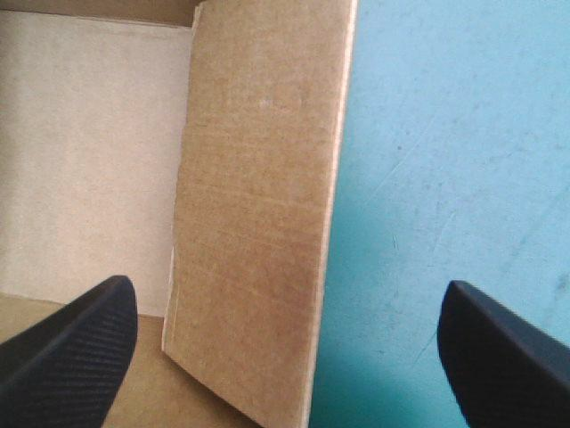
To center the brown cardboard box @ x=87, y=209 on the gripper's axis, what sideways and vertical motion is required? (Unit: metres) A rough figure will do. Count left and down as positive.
(0.12, 0.03)

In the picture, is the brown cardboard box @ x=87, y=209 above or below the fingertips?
above

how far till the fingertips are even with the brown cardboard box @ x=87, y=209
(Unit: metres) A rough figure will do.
0.15

